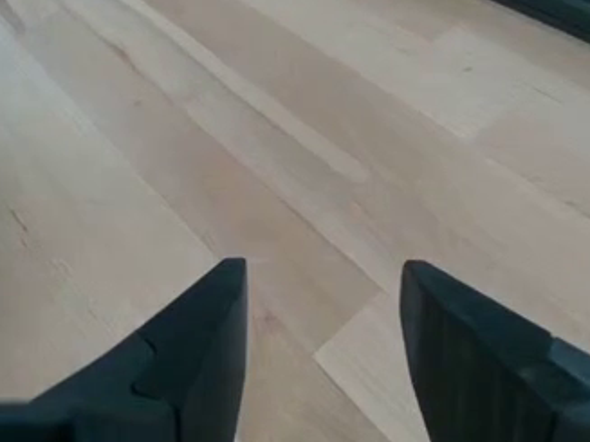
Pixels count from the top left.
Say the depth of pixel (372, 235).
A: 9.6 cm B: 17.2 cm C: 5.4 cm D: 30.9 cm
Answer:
D
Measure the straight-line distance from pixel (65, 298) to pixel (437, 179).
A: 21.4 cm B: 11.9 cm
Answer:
A
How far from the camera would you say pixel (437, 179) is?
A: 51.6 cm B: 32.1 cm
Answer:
B
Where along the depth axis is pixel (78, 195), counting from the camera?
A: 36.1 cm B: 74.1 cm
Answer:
A
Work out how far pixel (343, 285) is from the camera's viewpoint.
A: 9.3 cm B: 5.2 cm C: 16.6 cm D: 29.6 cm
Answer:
D
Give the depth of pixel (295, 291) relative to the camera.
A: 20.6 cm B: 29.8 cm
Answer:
B
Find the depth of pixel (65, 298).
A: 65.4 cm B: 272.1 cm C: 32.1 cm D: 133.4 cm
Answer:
C
